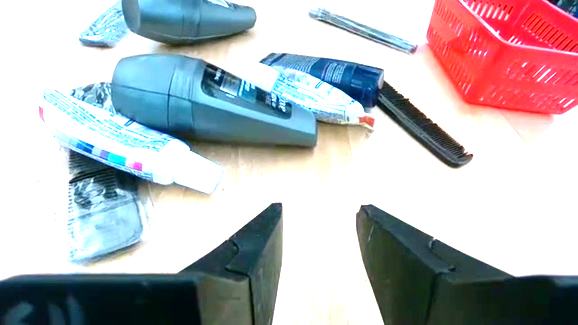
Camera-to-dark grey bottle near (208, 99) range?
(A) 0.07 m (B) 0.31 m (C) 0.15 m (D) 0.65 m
(C) 0.15 m

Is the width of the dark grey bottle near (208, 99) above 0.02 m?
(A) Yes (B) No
(A) Yes

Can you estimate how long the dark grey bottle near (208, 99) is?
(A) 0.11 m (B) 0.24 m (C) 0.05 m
(A) 0.11 m

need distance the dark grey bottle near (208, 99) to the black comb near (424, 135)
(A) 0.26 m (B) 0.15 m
(B) 0.15 m

